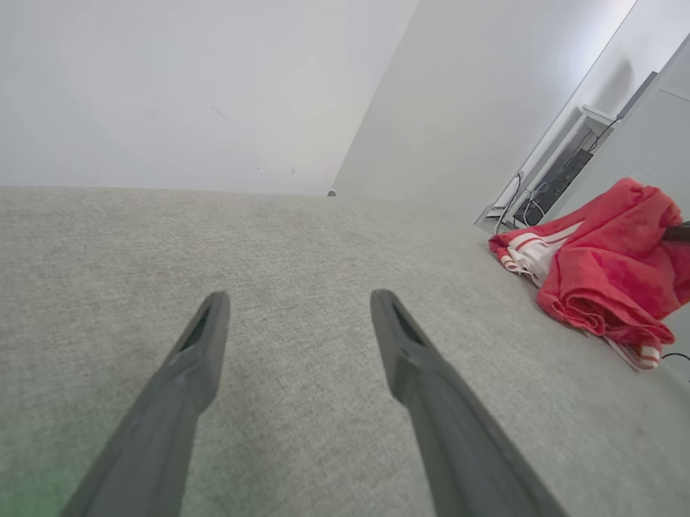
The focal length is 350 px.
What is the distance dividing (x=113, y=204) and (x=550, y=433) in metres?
0.264

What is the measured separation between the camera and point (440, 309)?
0.244m

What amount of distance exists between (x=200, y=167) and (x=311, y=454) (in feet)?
1.303

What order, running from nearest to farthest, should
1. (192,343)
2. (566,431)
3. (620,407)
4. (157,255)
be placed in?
(192,343) → (157,255) → (566,431) → (620,407)

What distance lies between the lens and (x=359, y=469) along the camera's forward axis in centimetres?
12.5

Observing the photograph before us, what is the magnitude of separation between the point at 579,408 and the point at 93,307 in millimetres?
269

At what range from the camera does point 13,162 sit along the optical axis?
27.9 centimetres

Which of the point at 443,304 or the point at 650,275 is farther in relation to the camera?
the point at 650,275

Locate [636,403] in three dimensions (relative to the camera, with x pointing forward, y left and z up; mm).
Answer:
(278, -210, -105)

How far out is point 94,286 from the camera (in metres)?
0.131

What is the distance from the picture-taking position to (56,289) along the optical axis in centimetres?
12.1

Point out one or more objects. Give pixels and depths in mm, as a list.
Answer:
- white wall (131, 87): 315 mm
- garment (604, 273): 346 mm

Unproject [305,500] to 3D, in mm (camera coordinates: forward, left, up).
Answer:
(107, 12, -74)

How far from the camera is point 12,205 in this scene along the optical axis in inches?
5.71

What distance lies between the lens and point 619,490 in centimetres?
18.7

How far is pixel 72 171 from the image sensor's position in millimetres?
320

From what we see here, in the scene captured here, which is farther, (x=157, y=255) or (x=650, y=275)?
(x=650, y=275)

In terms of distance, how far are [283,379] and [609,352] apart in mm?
325
